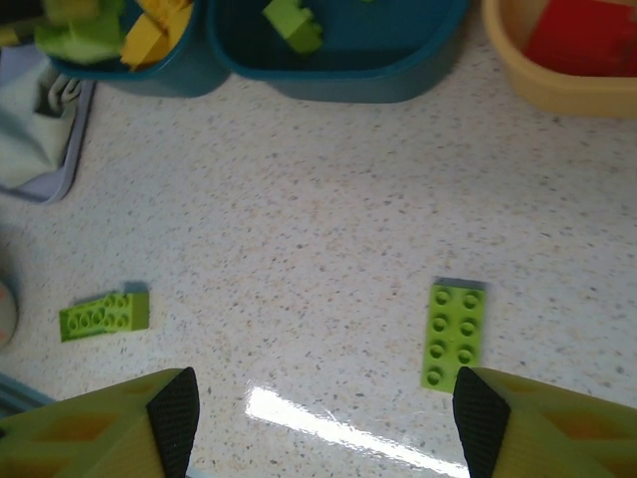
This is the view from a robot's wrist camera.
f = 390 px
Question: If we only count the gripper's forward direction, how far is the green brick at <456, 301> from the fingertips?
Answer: 126 millimeters

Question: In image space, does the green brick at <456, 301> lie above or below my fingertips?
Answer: above

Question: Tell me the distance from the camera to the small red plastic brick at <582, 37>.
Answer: 198 millimeters

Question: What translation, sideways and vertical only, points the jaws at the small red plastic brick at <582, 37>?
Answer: right 133 millimeters, then up 79 millimeters

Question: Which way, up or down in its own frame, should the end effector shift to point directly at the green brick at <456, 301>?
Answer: down

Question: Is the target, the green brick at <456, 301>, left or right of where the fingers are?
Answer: right

